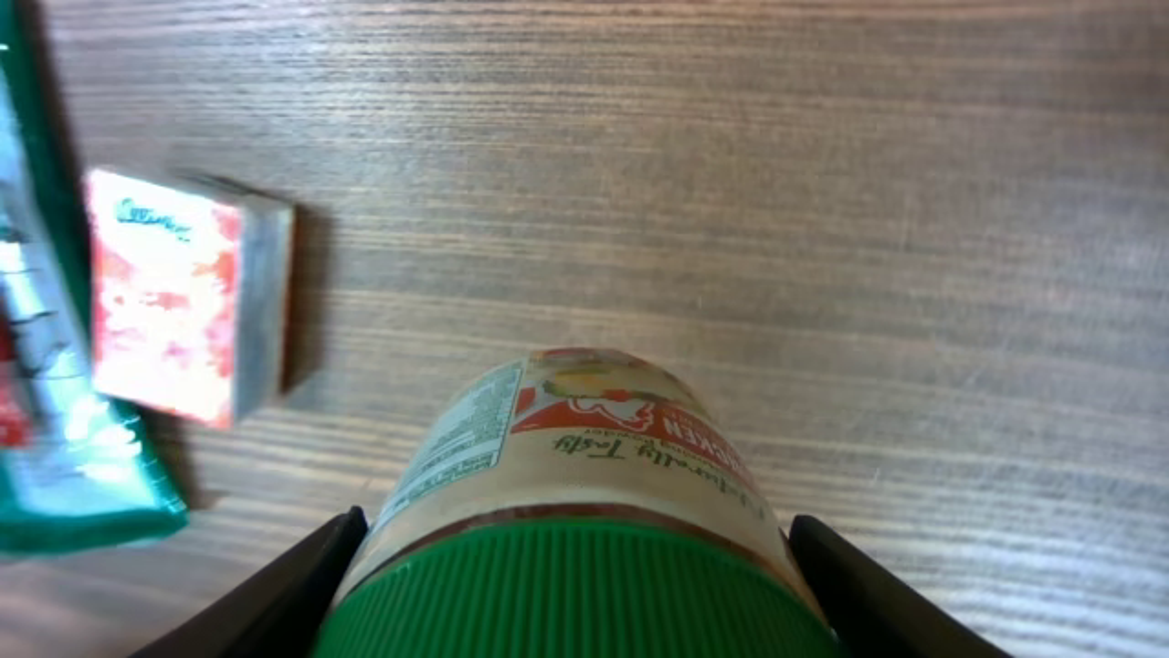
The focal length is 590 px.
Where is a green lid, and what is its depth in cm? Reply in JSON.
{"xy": [525, 587], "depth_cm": 5.9}
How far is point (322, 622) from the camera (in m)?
0.072
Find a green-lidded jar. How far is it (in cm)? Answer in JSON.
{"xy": [574, 538], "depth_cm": 6.4}
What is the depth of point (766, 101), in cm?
15.9
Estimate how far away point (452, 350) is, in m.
0.196
